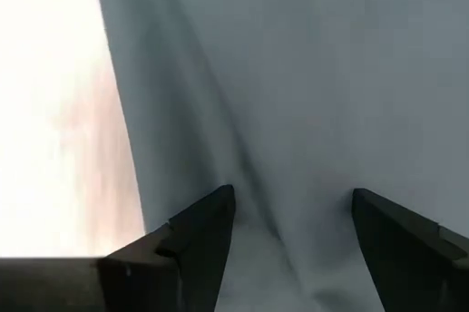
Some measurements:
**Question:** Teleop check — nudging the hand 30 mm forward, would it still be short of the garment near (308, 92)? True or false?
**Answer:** False

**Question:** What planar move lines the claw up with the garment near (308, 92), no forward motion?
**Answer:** Right by 5 mm; up by 37 mm

